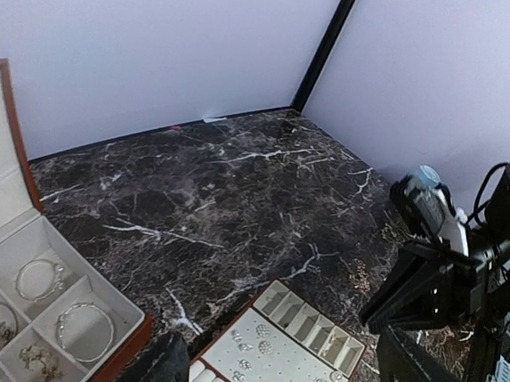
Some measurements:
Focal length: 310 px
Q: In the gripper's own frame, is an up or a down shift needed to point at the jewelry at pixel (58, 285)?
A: The gripper should go down.
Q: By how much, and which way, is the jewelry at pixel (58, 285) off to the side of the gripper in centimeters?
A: 24.7 centimetres to the left.
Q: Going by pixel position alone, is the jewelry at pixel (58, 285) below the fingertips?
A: No.
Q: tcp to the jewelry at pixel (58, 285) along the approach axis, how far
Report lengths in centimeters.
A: Around 13.6 centimetres forward.
